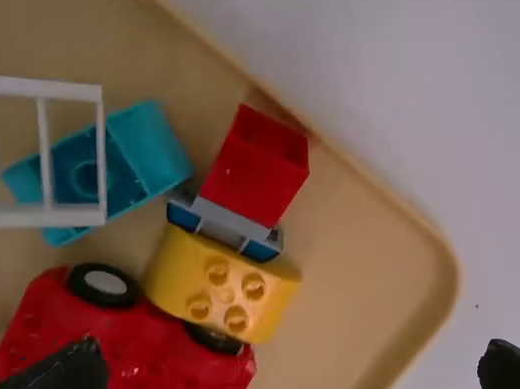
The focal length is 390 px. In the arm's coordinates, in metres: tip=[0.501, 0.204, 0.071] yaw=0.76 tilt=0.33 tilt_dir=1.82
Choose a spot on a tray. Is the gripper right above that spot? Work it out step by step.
Tray: at (361, 381)
Going straight down, the gripper lands at: (264, 275)
Offset right in the picture ~ 0.053 m
Offset up in the picture ~ -0.071 m
Picture right, in the arm's axes = (cos(yaw), sin(yaw)) = (cos(0.76), sin(0.76)) = (0.725, 0.689)
Picture up, in the arm's axes = (-sin(yaw), cos(yaw)) = (-0.689, 0.725)
Move = offset right * picture right + offset up * picture up = 0.053 * (0.725, 0.689) + (-0.071) * (-0.689, 0.725) = (0.087, -0.015) m
New position = tip + move = (0.501, 0.204) + (0.087, -0.015) = (0.588, 0.189) m
Distance to move = sqrt(0.087**2 + (-0.015)**2) = 0.088 m
Lined up (within 0.02 m)? 0.088 >= 0.02, so no
